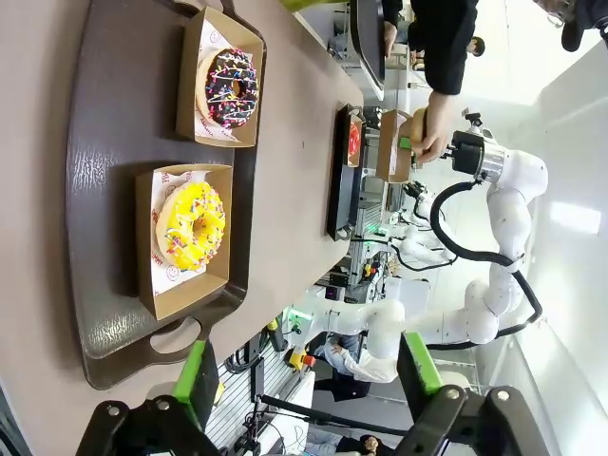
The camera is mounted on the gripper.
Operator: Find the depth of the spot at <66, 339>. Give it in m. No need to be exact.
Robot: 0.24m
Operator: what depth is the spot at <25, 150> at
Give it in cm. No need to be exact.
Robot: 19cm
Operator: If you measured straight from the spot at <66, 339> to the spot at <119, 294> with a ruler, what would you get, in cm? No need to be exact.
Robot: 7cm
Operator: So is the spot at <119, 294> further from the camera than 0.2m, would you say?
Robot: yes
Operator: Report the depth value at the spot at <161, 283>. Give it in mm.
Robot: 342mm
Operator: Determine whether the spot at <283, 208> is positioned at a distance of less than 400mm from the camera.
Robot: no
